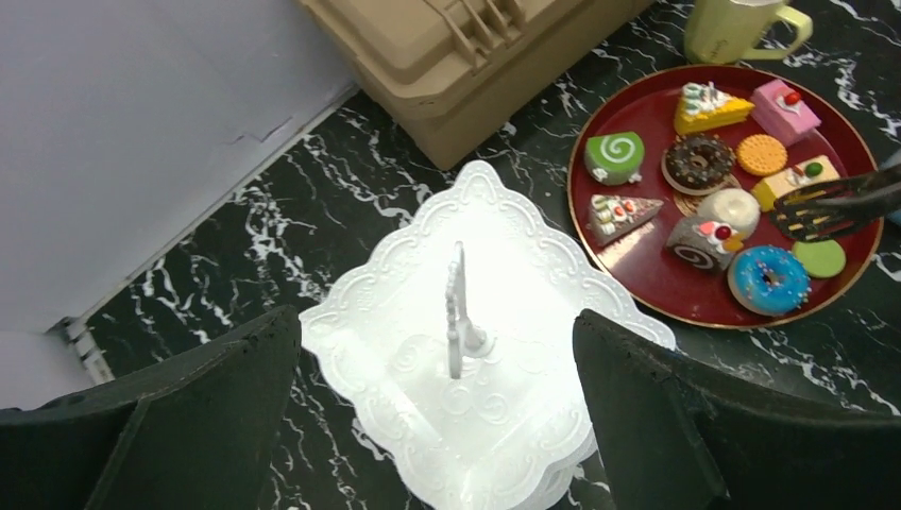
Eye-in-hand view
Given a maximum fingertip travel of 20 cm, is the dark red tray @ (686, 292) out of reach of the gripper? Write 1 for yes and 0 for no.
Answer: 1
Is 10 cm of forward travel too little to carry the fingertips to the point where they line up with the blue donut? Write 1 for yes and 0 for no.
Answer: 1
Do the jaws appear to the left of the blue donut? Write 1 for yes and 0 for no.
Answer: 1
